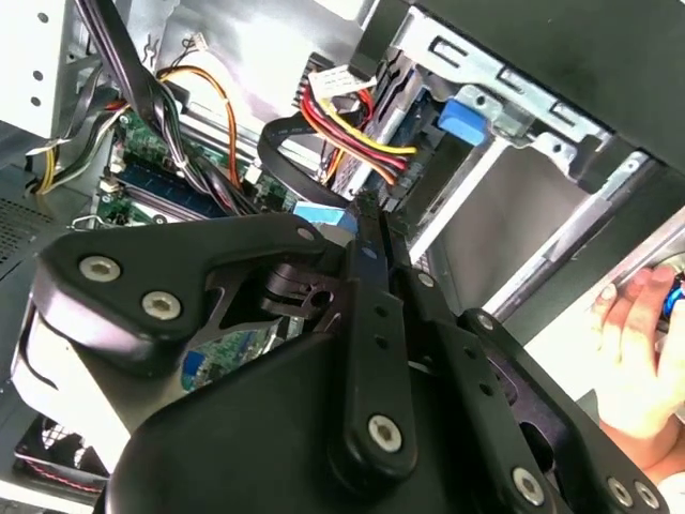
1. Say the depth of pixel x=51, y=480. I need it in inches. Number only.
12.3
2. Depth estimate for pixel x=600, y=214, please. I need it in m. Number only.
0.160
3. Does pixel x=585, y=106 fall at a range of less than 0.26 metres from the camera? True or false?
true
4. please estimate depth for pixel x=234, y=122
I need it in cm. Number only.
28.7
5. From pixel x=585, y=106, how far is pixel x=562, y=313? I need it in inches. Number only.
3.5
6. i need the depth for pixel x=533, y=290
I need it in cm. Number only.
17.9
